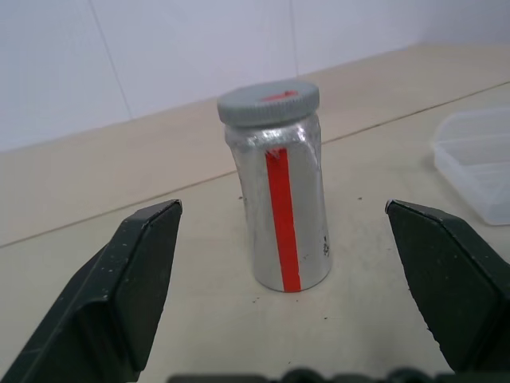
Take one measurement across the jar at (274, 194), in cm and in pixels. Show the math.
True span ≈ 11.9 cm
Endpoints: (267, 83), (281, 291)
Apparent span = √((281 − 267)² + (291 − 83)²) = 208 px
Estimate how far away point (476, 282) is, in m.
0.064
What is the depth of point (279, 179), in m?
0.157
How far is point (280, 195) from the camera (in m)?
0.161
